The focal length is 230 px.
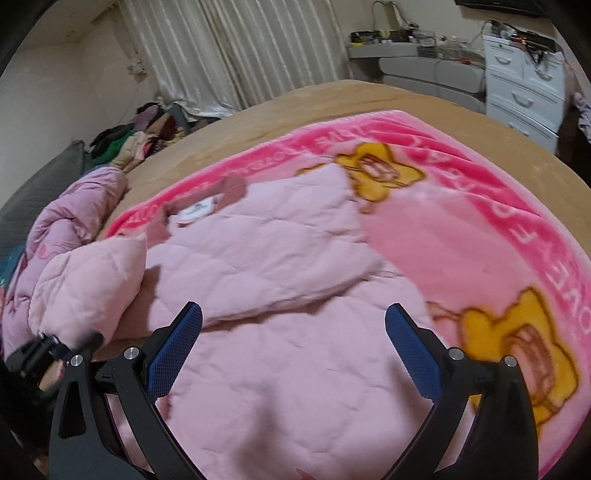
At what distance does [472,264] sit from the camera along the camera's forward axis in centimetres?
19.5

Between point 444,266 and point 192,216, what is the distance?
1.415 ft

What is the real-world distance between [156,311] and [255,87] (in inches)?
100.80

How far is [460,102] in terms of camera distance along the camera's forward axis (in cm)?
92.3

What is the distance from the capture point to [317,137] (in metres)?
0.518

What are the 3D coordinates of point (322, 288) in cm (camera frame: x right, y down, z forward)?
(2.6, 4.2, 20.3)

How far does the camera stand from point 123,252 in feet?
0.760

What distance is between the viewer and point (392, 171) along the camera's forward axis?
0.353 meters

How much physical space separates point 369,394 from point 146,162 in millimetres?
1850

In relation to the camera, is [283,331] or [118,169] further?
[118,169]

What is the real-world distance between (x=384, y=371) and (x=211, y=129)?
4.606ft

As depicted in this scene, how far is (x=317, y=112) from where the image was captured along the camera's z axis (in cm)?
73.4

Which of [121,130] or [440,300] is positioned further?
[121,130]

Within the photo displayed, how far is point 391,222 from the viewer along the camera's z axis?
27.7 cm

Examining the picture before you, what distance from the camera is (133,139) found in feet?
4.548

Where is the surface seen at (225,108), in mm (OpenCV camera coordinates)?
(-744, -1461, 2074)

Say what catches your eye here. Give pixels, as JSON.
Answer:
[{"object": "curtain", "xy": [229, 52]}]
